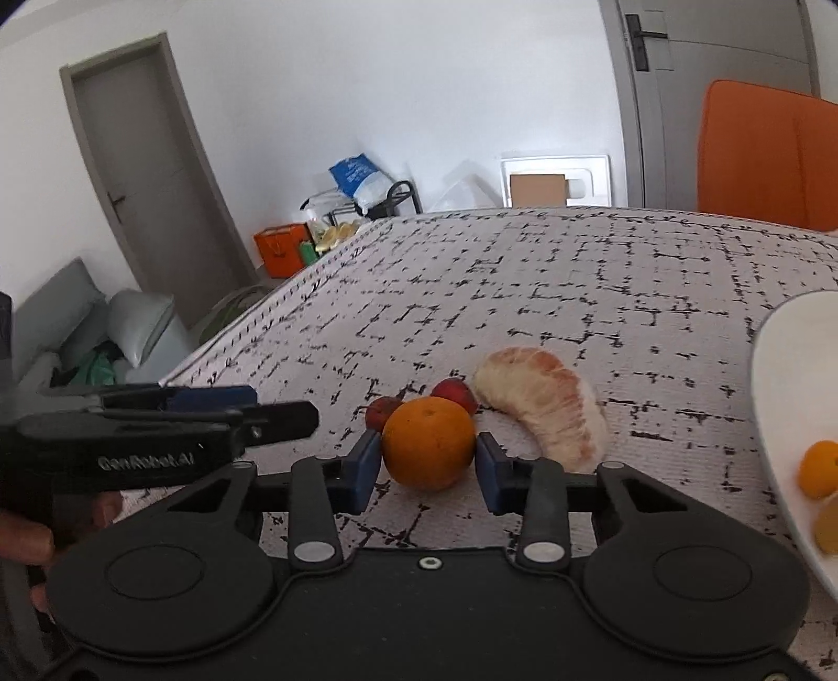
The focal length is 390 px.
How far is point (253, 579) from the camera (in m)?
0.05
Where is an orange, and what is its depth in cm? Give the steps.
Location: (427, 442)
Endpoints: (421, 491), (434, 396)
Apparent span = sqrt((434 - 421)^2 + (491 - 396)^2) = 96 px
Actual span ≈ 3.4 cm
Distance = focal length * actual span / apparent span = 390 * 3.4 / 96 = 13.8 cm
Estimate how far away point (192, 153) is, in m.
2.08
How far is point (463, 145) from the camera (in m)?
1.58
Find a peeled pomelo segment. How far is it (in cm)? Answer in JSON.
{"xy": [548, 410], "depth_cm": 17.3}
